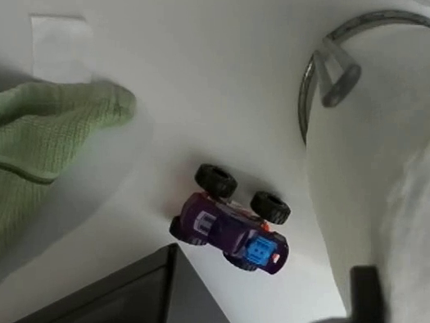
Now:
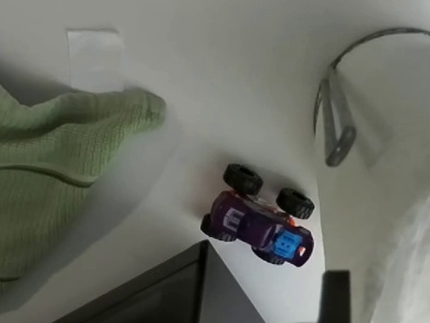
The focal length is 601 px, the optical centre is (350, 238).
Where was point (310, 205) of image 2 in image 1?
[286, 209]
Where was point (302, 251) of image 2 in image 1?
[276, 258]
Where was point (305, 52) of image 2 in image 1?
[285, 50]
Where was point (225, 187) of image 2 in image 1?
[197, 188]
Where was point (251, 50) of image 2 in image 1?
[228, 46]
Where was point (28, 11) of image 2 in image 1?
out of view
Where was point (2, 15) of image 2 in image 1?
out of view
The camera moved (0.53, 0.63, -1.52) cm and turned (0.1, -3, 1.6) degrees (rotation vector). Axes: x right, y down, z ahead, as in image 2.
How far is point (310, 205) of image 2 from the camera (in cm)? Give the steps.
In image 1: (286, 209)
Lens distortion: small
Corrected for the turn = (286, 209) rotated by (-0.1, 3, -1.6) degrees = (317, 212)
Parallax in x = 317 − 310 = 7 px, too small to triangulate
Estimated depth ≈ 43.3 cm
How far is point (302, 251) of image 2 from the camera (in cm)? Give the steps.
In image 1: (276, 258)
Lens distortion: small
Corrected for the turn = (276, 258) rotated by (-0.1, 3, -1.6) degrees = (308, 261)
Parallax in y = 261 − 251 = 10 px
Pixels from centre = 261 − 238 = 23 px
Depth = (focal length × move down − pixels from centre × move ahead) / parallax = (601 × 0.63 − 23 × (-1.52)) / 10 = (378.63 − (-34.96)) / 10 = 413.59 / 10 = 41.4 cm
